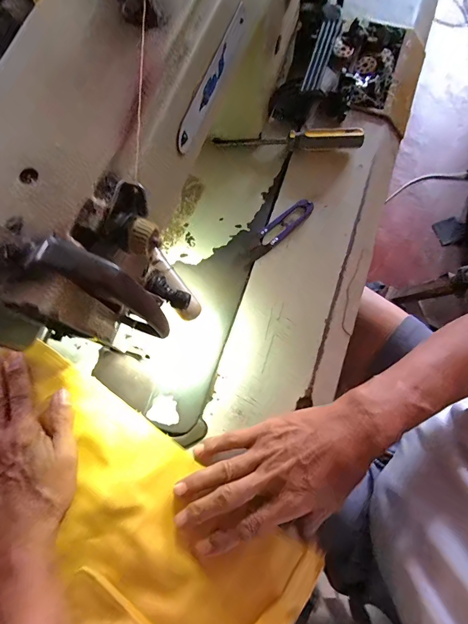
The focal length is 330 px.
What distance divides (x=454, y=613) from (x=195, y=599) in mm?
189

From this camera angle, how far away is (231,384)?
329mm

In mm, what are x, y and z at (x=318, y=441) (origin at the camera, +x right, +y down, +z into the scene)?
(70, 106, 274)

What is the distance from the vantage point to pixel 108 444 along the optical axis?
307mm

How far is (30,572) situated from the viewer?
24.0 centimetres

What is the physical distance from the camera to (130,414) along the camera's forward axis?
31.9 centimetres

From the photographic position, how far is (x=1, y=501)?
260 mm

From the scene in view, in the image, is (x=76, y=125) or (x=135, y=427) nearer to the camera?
(x=76, y=125)

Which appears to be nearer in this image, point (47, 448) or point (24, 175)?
point (24, 175)

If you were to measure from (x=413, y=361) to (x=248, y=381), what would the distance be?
0.504 ft

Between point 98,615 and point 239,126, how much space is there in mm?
484

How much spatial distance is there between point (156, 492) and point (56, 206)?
259mm

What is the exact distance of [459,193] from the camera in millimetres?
1230

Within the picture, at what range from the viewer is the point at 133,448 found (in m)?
0.309

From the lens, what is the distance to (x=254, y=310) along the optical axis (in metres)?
0.346

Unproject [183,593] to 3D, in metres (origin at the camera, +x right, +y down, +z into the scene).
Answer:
(-0.041, 0.228, 0.270)

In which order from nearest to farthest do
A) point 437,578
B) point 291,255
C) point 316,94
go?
point 437,578
point 291,255
point 316,94

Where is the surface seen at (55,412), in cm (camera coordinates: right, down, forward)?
(-16.2, 9.1, 30.2)

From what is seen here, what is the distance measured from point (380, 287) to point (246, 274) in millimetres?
910

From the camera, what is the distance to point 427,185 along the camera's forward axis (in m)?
1.246

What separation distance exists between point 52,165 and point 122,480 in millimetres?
266

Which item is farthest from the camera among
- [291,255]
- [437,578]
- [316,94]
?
[316,94]

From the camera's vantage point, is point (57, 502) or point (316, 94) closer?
point (57, 502)
